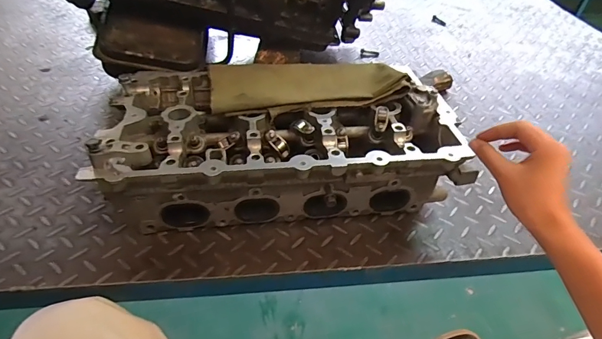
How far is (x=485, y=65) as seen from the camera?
2.986 ft

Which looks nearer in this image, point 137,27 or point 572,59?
point 137,27

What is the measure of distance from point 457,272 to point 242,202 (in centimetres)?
29.8

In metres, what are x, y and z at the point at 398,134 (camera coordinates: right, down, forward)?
(0.125, -0.045, 0.478)

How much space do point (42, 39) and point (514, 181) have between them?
1.017 meters

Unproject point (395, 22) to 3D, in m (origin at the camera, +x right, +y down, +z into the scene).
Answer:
(0.275, -0.431, 1.092)

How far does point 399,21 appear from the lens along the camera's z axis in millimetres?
1089

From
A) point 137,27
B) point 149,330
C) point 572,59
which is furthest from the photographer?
point 572,59

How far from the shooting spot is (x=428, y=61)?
91.1 cm

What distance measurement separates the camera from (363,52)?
36.80 inches

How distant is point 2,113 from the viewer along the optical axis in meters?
0.660

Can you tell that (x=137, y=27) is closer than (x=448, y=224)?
No

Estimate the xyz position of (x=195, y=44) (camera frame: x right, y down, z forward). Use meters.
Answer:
(-0.214, -0.254, 0.759)

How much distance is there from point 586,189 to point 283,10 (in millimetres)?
628

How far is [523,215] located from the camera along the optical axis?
371 millimetres

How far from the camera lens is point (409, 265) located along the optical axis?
489 mm

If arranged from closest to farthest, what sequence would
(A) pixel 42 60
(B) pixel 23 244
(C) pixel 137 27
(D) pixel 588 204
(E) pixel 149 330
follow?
(E) pixel 149 330, (B) pixel 23 244, (D) pixel 588 204, (C) pixel 137 27, (A) pixel 42 60

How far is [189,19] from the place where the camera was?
76.3 cm

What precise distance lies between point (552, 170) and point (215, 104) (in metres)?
0.387

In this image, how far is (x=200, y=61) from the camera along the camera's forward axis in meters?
0.756

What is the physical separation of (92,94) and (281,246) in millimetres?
524

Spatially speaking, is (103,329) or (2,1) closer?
(103,329)

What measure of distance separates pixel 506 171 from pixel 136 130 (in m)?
0.430
